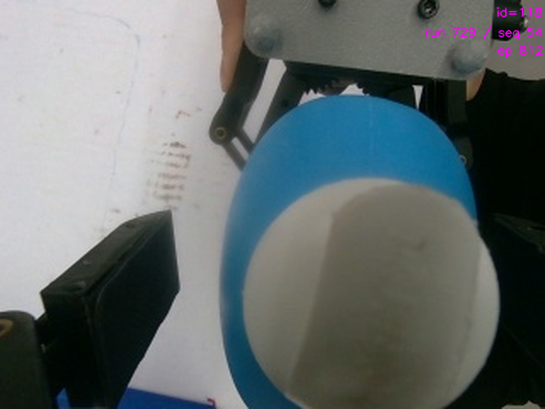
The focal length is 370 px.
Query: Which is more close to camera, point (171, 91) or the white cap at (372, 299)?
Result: Going with the white cap at (372, 299).
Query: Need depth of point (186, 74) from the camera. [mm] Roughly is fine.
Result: 397 millimeters from the camera.
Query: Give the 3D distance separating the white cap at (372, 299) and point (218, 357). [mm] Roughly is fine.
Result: It comes to 376 millimeters.
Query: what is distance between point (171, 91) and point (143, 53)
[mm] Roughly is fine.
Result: ~50 millimeters
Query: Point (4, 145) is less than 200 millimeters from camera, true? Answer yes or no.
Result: No.
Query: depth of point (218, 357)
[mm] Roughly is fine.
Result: It's 394 millimeters away.
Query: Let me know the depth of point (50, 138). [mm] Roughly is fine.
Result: The depth is 404 millimeters.
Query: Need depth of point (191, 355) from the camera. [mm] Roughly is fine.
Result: Its depth is about 395 millimeters.
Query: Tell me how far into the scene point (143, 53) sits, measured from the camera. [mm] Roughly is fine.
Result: I'd say 399 millimeters.
